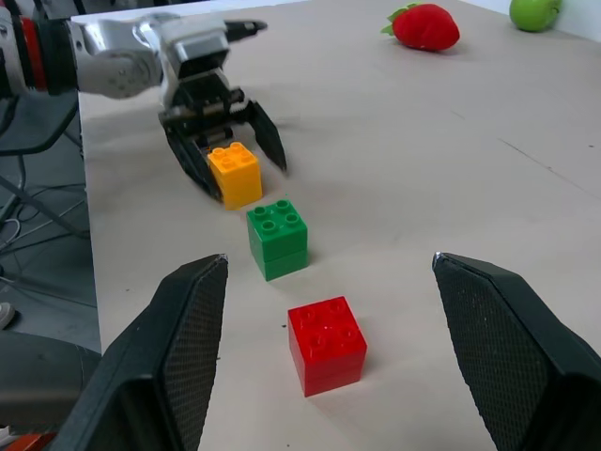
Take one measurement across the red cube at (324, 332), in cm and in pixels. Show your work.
Real size ≈ 4.8 cm
Edge pixels: (315, 302), (340, 386)
Size in pixels = √((340 - 315)² + (386 - 302)²) = 88 px
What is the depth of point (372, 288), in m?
0.251
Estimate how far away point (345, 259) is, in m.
0.270
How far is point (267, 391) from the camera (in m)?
0.202
